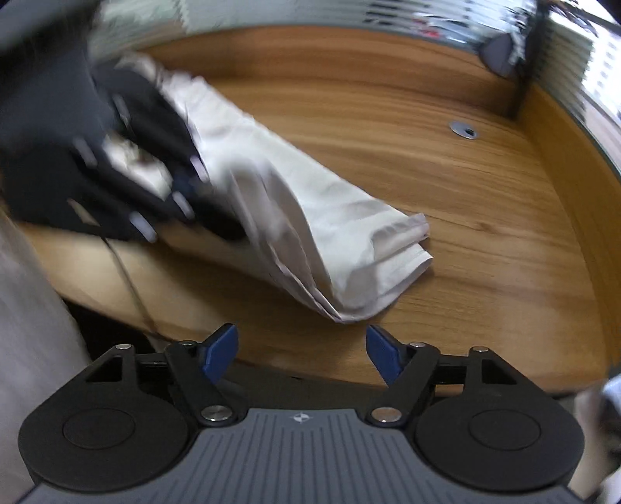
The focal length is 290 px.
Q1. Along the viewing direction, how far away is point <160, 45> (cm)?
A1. 51.3 cm

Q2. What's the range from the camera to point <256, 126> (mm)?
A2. 418 mm

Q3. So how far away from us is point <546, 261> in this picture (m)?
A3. 0.278 m

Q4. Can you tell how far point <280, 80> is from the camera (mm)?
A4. 544 mm

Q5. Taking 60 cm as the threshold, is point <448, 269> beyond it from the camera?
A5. No

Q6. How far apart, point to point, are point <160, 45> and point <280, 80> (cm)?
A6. 34.5 cm

